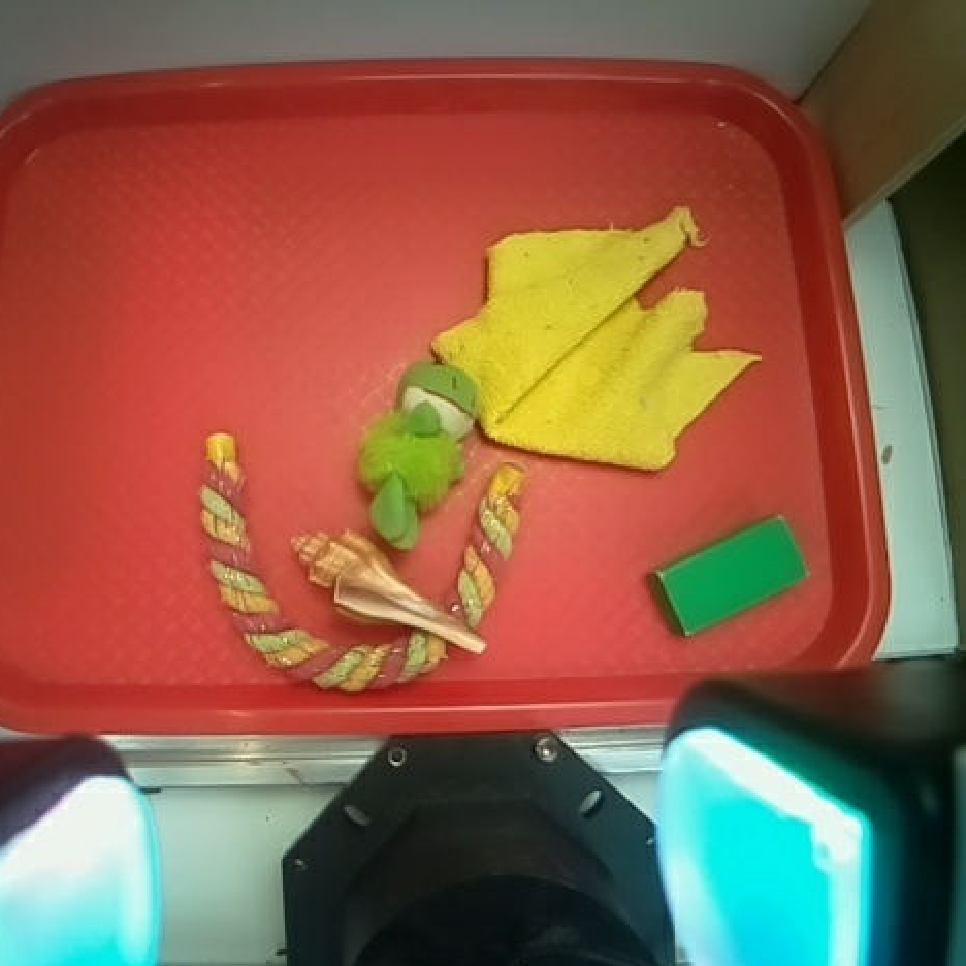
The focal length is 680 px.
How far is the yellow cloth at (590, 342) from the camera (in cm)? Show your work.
True span ~ 11.6 cm
Edges: (538, 233), (652, 469)
Span in pixels = sqrt((652 - 538)**2 + (469 - 233)**2) = 262 px
Depth = focal length * true span / span in pixels = 680 * 11.6 / 262 = 30.1 cm
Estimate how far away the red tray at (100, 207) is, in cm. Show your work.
True span ~ 29.2 cm
Edges: (393, 65), (408, 731)
Span in pixels = sqrt((408 - 393)**2 + (731 - 65)**2) = 666 px
Depth = focal length * true span / span in pixels = 680 * 29.2 / 666 = 29.8 cm
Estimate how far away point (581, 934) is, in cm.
18.1
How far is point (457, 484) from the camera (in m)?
0.290
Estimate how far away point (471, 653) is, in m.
0.285
